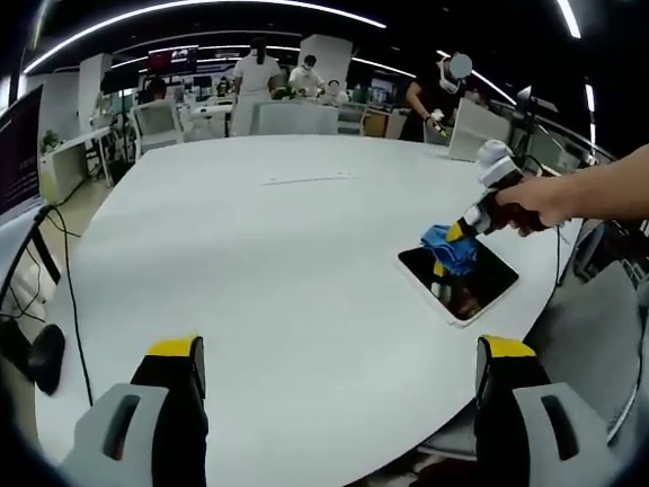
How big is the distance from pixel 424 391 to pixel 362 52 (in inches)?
223.32

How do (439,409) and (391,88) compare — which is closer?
(439,409)

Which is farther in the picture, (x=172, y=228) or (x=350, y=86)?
(x=350, y=86)

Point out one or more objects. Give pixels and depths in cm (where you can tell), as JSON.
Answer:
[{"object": "white table", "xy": [272, 269], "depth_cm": 35.4}, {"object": "monitor", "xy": [12, 158]}, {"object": "blue cleaning cloth", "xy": [442, 242], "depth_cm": 38.0}, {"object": "dark rectangular mirror", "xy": [469, 283]}]

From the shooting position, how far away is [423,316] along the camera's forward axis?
11.73 inches

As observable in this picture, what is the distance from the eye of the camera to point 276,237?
0.427 m

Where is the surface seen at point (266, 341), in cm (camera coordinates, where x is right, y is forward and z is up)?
(-6.7, 25.3, -11.1)

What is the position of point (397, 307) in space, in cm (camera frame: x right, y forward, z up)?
(9.9, 31.0, -8.8)

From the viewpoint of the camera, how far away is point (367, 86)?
4335 mm

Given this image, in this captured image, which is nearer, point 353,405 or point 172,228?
point 353,405

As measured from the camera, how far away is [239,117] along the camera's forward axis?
217.4 cm

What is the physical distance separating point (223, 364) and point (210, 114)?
9.083 ft

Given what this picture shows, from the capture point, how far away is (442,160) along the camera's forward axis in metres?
1.222

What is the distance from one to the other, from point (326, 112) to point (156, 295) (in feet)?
4.555

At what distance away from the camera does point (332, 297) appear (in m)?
0.320

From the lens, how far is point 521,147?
1.711 m

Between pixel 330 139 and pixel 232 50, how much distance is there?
3.775 m

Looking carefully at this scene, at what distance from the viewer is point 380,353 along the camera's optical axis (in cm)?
24.9
